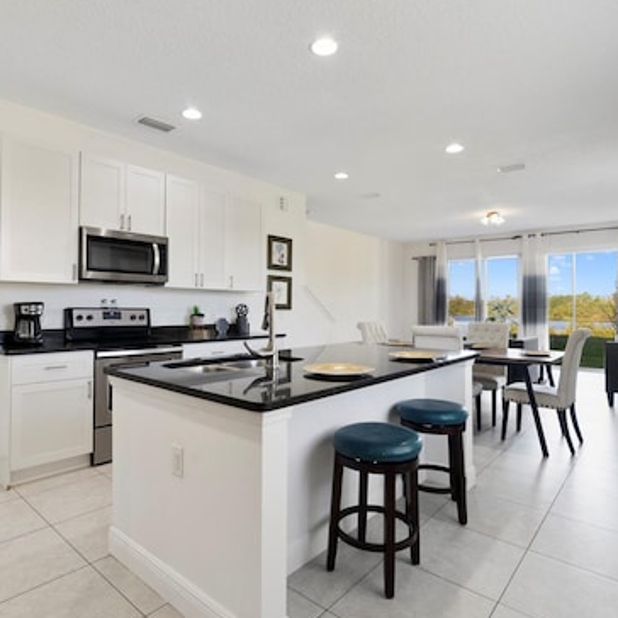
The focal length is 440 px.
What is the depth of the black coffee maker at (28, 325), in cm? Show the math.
Edges: (28, 301), (28, 344)
Actual span ≈ 30.8 cm
Span in pixels = 344 - 301 = 43 px
Depth = focal length · actual span / span in pixels = 440 · 30.8 / 43 = 315.2 cm
